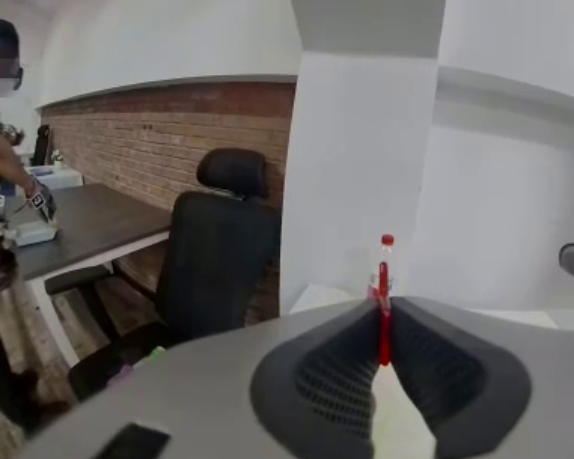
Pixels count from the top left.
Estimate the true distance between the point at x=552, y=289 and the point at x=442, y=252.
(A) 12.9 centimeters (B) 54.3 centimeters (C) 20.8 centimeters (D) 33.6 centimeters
B
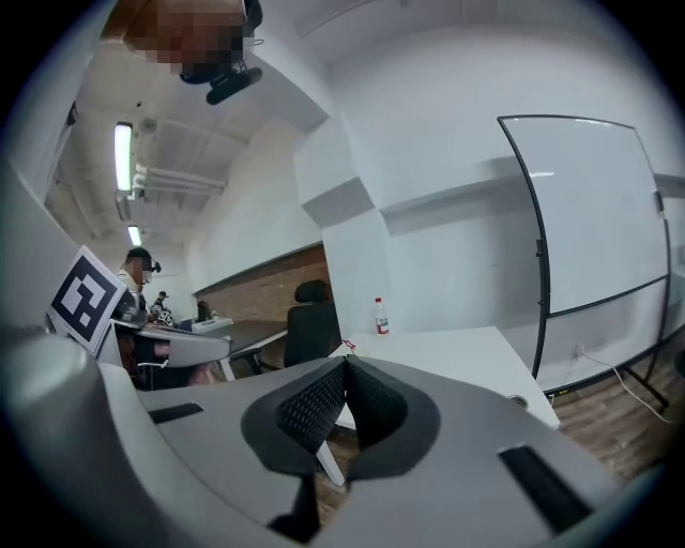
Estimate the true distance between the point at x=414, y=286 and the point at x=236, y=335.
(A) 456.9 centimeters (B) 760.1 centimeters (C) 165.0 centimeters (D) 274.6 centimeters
C
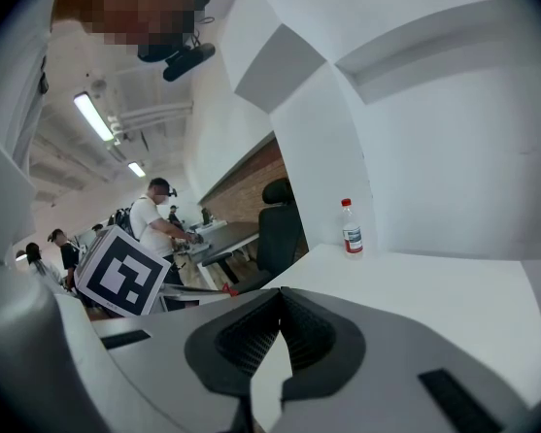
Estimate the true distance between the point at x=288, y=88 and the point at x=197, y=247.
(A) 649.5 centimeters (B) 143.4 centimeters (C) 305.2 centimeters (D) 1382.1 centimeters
B
